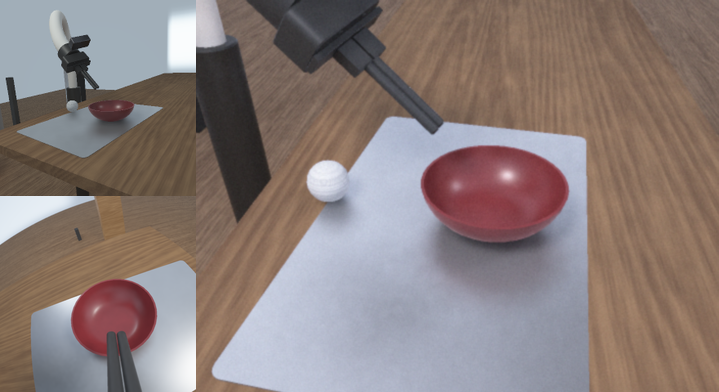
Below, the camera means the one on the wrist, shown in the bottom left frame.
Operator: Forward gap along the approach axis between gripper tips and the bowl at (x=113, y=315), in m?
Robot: About 0.111m along the axis.
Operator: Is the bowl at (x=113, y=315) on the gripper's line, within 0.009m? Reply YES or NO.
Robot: NO
